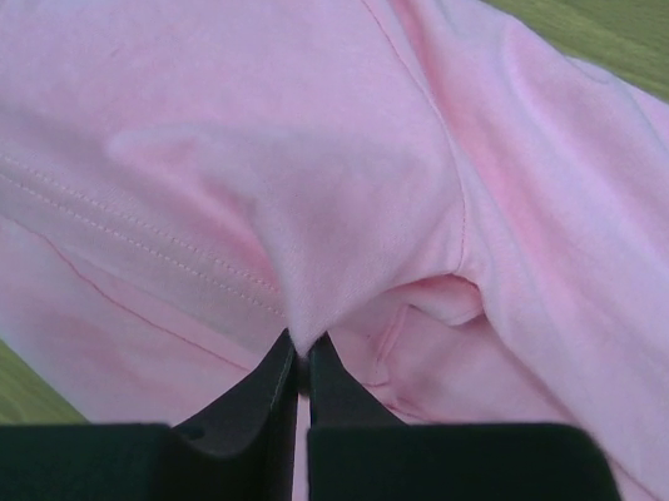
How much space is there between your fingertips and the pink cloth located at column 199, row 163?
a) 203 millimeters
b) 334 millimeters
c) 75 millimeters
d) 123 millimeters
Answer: c
